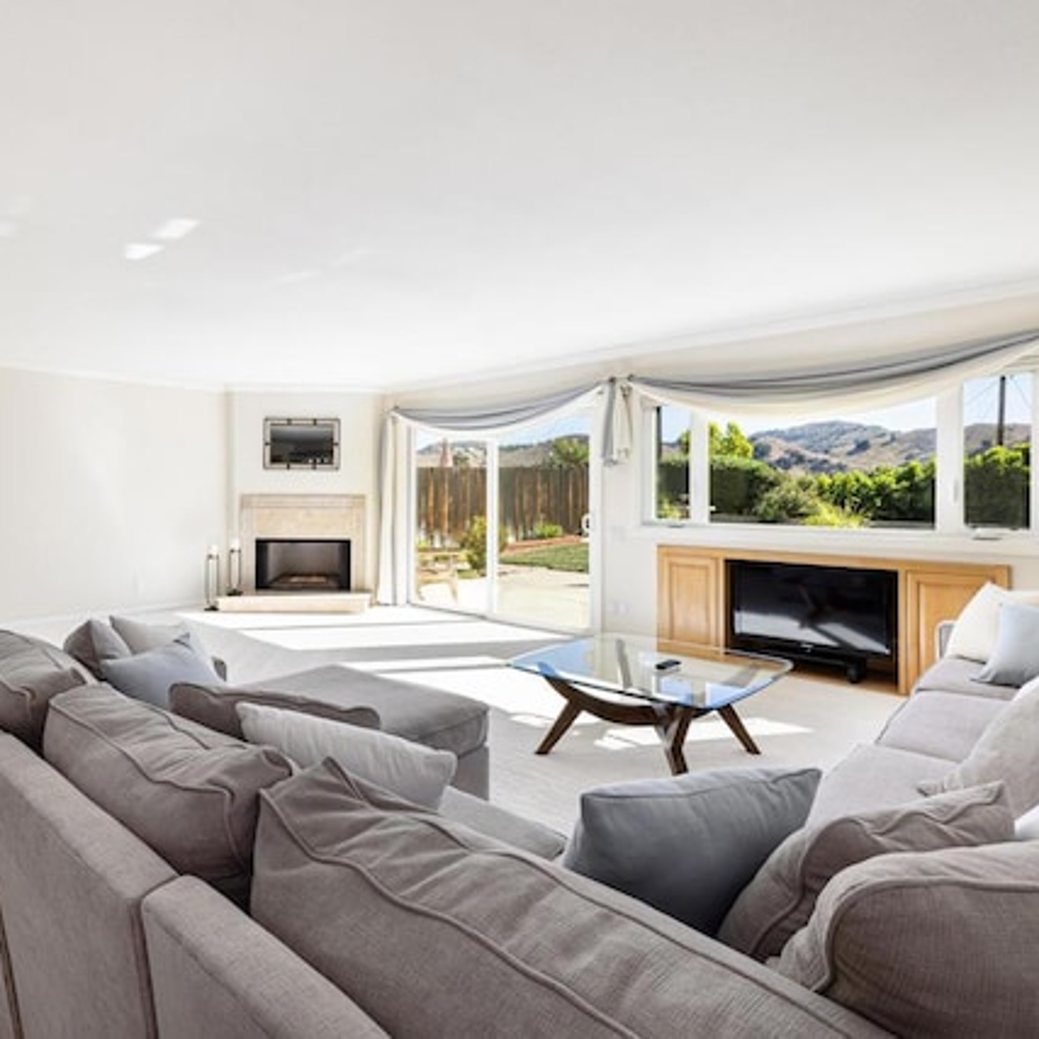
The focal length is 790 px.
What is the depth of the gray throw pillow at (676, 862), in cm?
105.7
